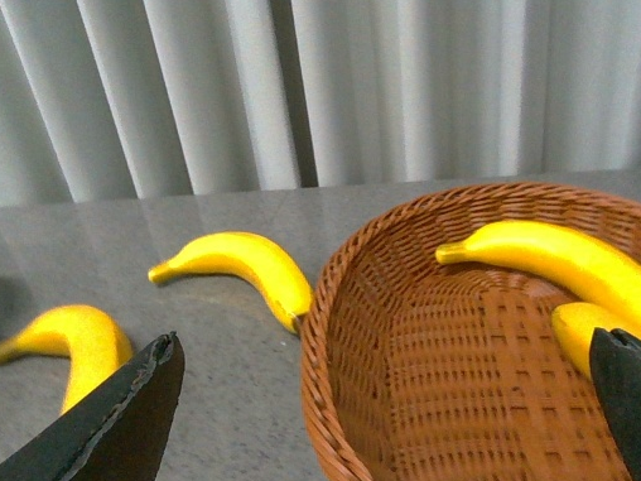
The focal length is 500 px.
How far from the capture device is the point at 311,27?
22.07 inches

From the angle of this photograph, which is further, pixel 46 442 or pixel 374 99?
pixel 374 99

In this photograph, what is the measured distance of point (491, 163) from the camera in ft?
2.100

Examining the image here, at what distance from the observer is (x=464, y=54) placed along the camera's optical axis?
0.587 metres

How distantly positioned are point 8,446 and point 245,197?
38.5 centimetres

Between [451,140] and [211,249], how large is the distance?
34.7 centimetres

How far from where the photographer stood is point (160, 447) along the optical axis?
0.092 metres

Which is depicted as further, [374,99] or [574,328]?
[374,99]

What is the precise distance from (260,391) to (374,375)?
0.266 feet

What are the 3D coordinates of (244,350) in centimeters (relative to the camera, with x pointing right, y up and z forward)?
(-5.7, -8.2, 38.0)

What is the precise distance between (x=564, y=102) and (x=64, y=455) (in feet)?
2.161

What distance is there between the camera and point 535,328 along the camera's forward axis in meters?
0.343

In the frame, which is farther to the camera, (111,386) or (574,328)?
(574,328)

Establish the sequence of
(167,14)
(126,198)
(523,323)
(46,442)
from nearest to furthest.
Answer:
(46,442) < (523,323) < (167,14) < (126,198)

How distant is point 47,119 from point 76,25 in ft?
0.415

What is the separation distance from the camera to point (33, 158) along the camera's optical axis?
2.398ft

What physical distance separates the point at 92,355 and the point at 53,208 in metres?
0.441

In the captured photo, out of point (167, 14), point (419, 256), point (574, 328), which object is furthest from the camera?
point (167, 14)

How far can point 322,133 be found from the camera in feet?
2.044

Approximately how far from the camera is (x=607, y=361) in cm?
9.8

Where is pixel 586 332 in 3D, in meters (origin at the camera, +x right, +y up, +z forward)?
(0.156, -0.054, 0.292)

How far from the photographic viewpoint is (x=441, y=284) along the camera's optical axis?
398 millimetres

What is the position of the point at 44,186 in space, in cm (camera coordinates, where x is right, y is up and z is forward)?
(-41.0, 8.1, 75.0)
